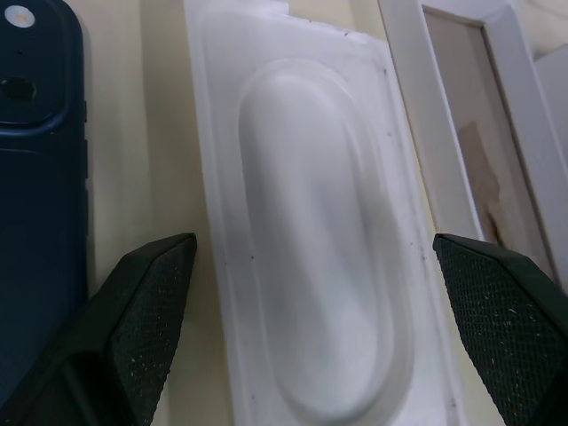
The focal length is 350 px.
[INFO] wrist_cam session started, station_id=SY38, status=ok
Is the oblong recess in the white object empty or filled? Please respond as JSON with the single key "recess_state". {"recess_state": "empty"}
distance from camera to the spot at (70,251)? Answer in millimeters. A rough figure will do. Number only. 81
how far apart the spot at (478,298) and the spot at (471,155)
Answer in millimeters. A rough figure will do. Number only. 124
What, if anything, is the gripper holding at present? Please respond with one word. Nothing
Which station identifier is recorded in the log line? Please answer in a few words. Station identifier SY38
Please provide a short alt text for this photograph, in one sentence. A white object with a rounded oblong recess lies on a pale surface between two black gripper fingers.
